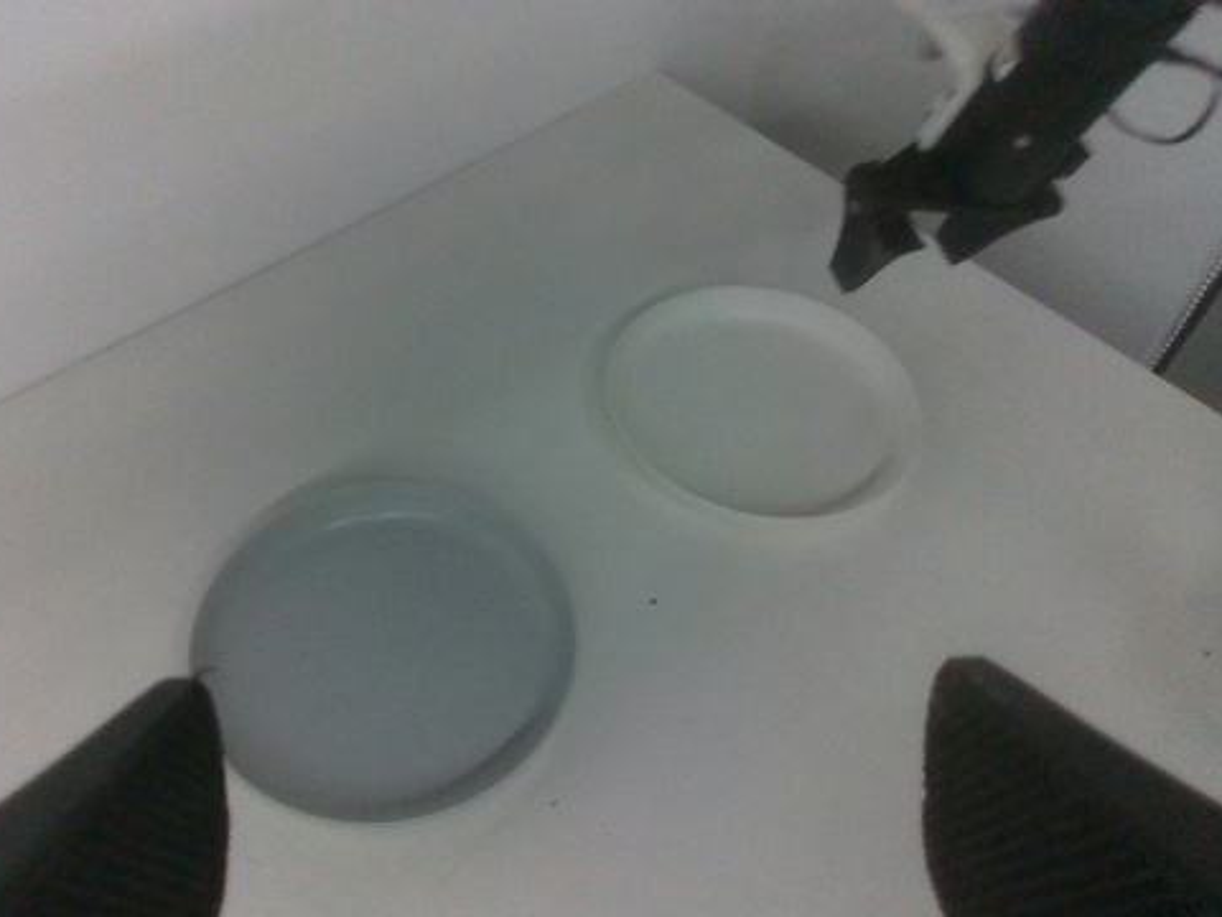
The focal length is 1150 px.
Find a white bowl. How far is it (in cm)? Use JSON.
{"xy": [762, 403], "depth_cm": 69.7}
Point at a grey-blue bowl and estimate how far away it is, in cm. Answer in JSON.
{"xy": [388, 645], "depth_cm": 59.9}
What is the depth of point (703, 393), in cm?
70.1
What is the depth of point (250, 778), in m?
0.54
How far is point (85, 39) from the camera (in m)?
0.58
